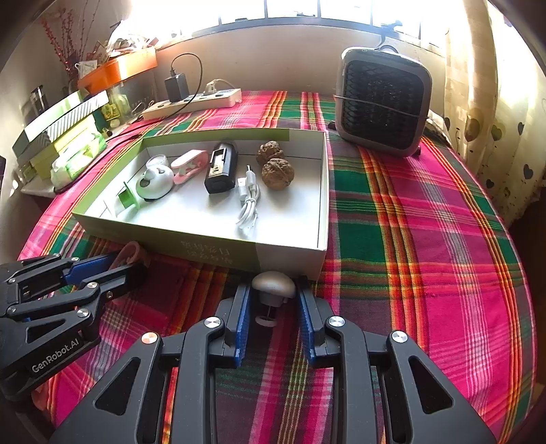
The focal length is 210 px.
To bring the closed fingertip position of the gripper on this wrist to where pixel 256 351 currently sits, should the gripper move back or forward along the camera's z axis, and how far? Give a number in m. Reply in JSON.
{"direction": "back", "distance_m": 0.023}

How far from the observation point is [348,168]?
0.693 ft

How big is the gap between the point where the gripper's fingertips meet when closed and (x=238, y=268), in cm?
2.6

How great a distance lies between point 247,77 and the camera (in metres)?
0.481

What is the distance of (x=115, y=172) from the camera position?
0.647 feet

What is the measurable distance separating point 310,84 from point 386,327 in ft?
1.905

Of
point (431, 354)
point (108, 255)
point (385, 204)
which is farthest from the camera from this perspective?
point (385, 204)

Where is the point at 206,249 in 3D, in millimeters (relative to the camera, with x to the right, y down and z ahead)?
(-40, 12, 124)

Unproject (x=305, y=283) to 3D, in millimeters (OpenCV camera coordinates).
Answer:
(19, 30, 113)

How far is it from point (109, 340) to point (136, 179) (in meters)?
0.195

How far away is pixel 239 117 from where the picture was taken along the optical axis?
12.74 inches

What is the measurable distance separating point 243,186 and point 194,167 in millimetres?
71

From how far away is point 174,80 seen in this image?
35.4cm

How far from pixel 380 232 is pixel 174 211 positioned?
181 millimetres

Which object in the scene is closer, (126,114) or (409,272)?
(409,272)

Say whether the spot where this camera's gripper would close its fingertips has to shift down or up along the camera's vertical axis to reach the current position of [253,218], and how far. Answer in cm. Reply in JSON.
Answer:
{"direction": "up", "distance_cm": 4.5}

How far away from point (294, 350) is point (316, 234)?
0.084 meters

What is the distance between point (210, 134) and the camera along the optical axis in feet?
0.711

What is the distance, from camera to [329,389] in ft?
0.290

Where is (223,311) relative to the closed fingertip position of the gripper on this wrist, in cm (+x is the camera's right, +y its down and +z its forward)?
(-2.2, 0.0, -4.1)

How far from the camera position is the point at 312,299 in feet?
0.314

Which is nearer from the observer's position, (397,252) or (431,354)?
(431,354)

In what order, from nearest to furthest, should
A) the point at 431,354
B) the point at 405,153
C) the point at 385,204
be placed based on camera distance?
the point at 431,354, the point at 385,204, the point at 405,153

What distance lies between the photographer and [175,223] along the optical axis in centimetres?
17.1

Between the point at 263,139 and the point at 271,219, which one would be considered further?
the point at 263,139

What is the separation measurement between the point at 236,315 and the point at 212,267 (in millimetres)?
67

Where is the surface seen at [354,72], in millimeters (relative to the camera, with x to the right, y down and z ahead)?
(94, -177, 175)
